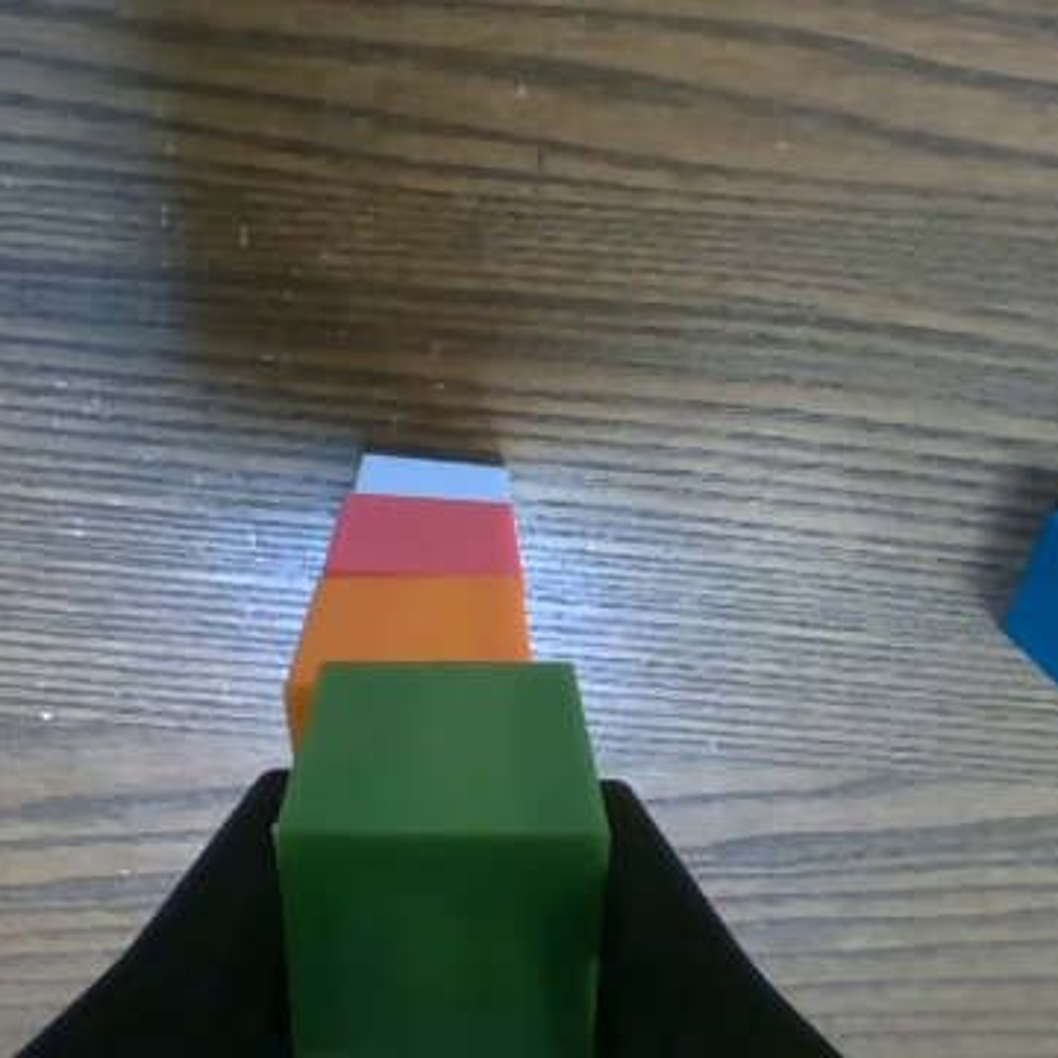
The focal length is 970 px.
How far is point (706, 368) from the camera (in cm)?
16.5
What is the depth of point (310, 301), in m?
0.161
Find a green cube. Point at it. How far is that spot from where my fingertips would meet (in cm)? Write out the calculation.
Where the fingertips would meet: pixel (442, 834), depth ≈ 9.9 cm
Green cube: pixel (439, 853), depth ≈ 7.6 cm
Forward = object depth - fingertip depth = 7.6 - 9.9 = -2.3 cm
Right of the fingertips ≈ 0.0 cm
Down from the fingertips ≈ -0.6 cm
Straight-line distance = √(forward² + right² + down²) = √((-2.3)² + 0.0² + (-0.6)²) = 2.4 cm
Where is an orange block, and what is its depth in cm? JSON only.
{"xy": [380, 618], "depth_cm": 11.5}
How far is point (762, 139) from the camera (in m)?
0.151
